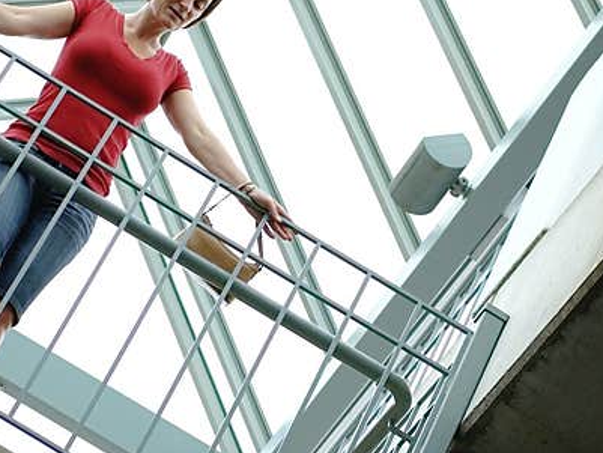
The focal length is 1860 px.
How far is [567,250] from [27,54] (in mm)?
5521

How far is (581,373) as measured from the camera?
262 inches

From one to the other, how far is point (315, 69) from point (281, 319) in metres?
5.18

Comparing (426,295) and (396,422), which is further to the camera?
(426,295)

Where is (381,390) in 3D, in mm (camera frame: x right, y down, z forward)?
(274, 564, 6396)

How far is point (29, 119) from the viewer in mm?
6165

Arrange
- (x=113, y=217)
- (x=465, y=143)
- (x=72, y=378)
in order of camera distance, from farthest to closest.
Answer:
(x=72, y=378) > (x=465, y=143) > (x=113, y=217)

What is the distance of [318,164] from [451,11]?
1579mm

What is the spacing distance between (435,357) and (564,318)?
2712 mm

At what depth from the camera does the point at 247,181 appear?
21.0 feet

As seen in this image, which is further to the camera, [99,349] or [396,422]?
[99,349]

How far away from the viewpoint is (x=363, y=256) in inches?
449

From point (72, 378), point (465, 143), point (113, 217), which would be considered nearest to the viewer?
point (113, 217)

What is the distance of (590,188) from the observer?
7.33m

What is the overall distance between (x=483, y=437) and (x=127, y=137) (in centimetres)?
171

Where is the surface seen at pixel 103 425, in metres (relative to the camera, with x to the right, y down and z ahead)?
(-1.22, 1.22, 11.45)

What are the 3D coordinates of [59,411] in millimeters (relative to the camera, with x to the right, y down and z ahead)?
(-1491, 1139, 11477)

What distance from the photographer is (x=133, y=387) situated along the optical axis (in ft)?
38.8

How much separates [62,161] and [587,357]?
1.97 meters

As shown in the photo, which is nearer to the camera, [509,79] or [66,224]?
[66,224]

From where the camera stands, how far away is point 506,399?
672 centimetres

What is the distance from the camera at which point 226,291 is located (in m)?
6.05

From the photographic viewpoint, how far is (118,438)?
37.6ft
